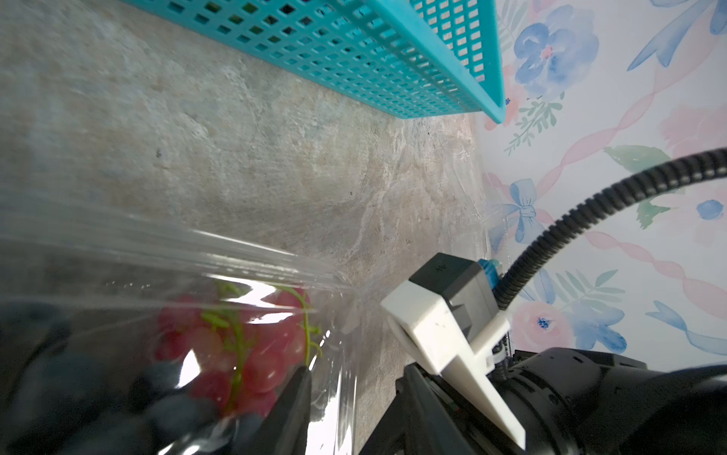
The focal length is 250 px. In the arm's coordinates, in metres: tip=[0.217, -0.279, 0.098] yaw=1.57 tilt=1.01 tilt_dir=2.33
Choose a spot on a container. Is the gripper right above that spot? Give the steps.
Container: pixel (122, 359)
Where the gripper would land: (247, 338)
Offset right in the picture ≈ -0.056 m
Offset up in the picture ≈ 0.002 m
Picture right, in the arm's axes = (cos(yaw), sin(yaw)) = (cos(1.57), sin(1.57)) = (0.001, 1.000)
Picture up, in the arm's axes = (-sin(yaw), cos(yaw)) = (-1.000, 0.001)
Move = offset right · picture right + offset up · picture up = -0.056 · (0.001, 1.000) + 0.002 · (-1.000, 0.001) = (-0.002, -0.056) m
New position = tip + move = (0.217, -0.279) + (-0.002, -0.056) = (0.215, -0.335) m
Distance to move = √((-0.002)² + (-0.056)²) = 0.056 m
Lined up (within 0.02 m)? 0.056 ≥ 0.02, so no
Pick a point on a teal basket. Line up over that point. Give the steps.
Teal basket: pixel (367, 48)
Where the gripper would land: (247, 338)
Offset right in the picture ≈ 0.022 m
Offset up in the picture ≈ 0.151 m
Picture right, in the arm's axes = (cos(yaw), sin(yaw)) = (cos(1.57), sin(1.57)) = (0.001, 1.000)
Picture up, in the arm's axes = (-sin(yaw), cos(yaw)) = (-1.000, 0.001)
Move = offset right · picture right + offset up · picture up = 0.022 · (0.001, 1.000) + 0.151 · (-1.000, 0.001) = (-0.151, 0.022) m
New position = tip + move = (0.217, -0.279) + (-0.151, 0.022) = (0.066, -0.257) m
Distance to move = √((-0.151)² + 0.022²) = 0.153 m
Lined up before moving (within 0.02 m)? 0.153 ≥ 0.02, so no
